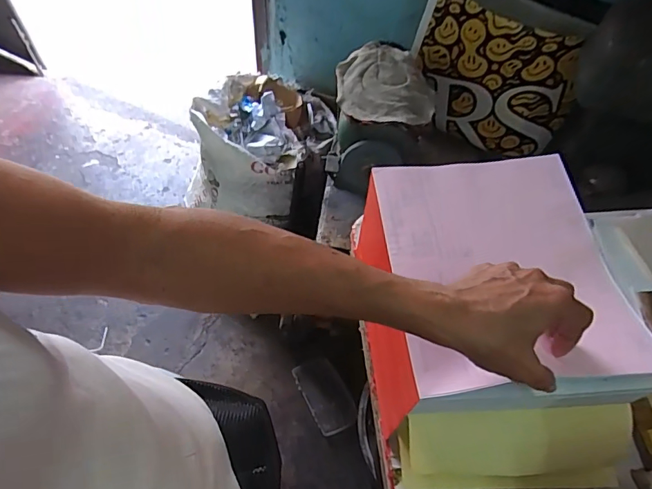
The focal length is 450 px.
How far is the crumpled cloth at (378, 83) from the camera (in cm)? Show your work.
Edge pixels: (336, 93), (434, 93)
True size ≈ 18.1 cm
Size in the image = 434 − 336 = 98 px
Depth = focal length × true size / size in the image = 450 × 18.1 / 98 = 83.1 cm
